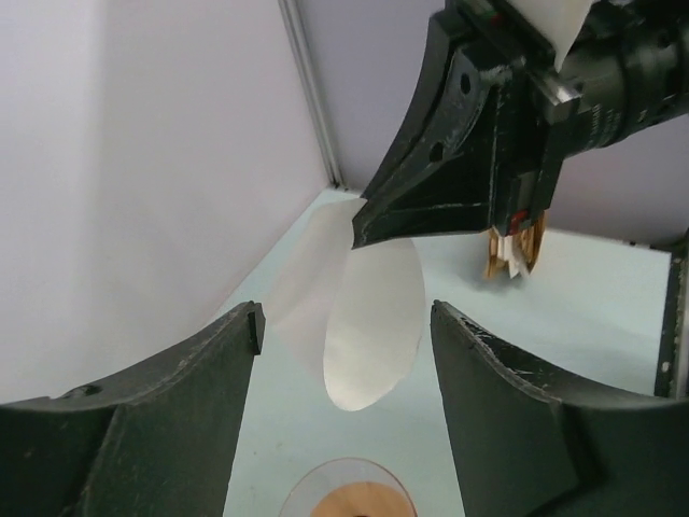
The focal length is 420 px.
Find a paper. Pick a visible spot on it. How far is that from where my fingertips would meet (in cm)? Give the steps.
Where the fingertips would meet: at (343, 311), depth ≈ 14.9 cm
Paper: at (346, 307), depth ≈ 23.3 cm
Ahead = object depth − fingertip depth = 23.3 − 14.9 = 8.4 cm
Right of the fingertips ≈ 0.1 cm
Down from the fingertips ≈ 0.8 cm
Total distance = √(ahead² + right² + down²) = √(8.4² + 0.1² + 0.8²) = 8.4 cm
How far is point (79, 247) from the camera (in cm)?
58.0
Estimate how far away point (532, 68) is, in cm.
15.6
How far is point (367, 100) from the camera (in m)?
0.875
